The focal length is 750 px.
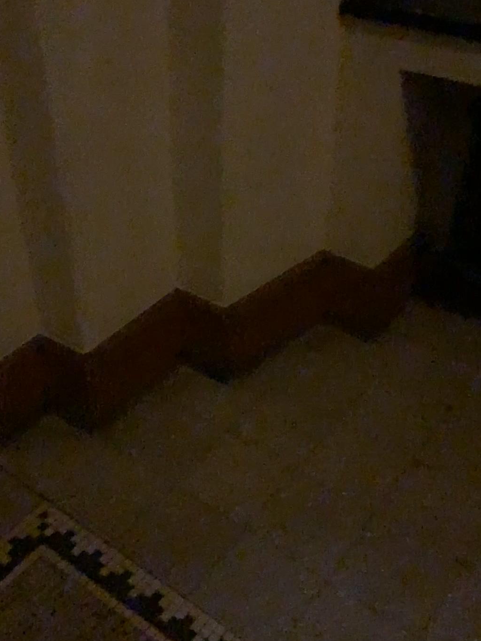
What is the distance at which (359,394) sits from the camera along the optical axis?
1.98 m

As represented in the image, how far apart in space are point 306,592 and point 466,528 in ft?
1.27

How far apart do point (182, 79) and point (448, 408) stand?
1051mm

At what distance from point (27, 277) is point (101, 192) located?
268 millimetres

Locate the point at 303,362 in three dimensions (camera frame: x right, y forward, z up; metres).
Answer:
(0.17, 2.08, -0.11)

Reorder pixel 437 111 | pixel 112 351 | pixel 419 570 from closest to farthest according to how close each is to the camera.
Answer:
pixel 419 570, pixel 112 351, pixel 437 111

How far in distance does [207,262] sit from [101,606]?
81cm

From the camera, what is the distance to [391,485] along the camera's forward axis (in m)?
1.74

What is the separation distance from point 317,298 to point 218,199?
563 mm

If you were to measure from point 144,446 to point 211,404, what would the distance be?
216 millimetres

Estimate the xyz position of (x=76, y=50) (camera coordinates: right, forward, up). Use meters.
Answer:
(-0.31, 1.36, 0.51)

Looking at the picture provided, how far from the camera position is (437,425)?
74.4 inches

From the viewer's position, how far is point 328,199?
6.65ft

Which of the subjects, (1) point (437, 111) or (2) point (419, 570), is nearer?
(2) point (419, 570)

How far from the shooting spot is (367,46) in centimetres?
172

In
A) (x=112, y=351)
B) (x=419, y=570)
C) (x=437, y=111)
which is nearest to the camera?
(x=419, y=570)

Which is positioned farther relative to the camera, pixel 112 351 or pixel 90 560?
pixel 112 351

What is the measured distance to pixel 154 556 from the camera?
1.58 m

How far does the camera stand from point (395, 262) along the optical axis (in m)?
2.11

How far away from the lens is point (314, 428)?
6.17 ft

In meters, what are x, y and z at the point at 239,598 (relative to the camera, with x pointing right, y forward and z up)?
(0.00, 1.51, -0.54)

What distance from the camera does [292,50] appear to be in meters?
1.66
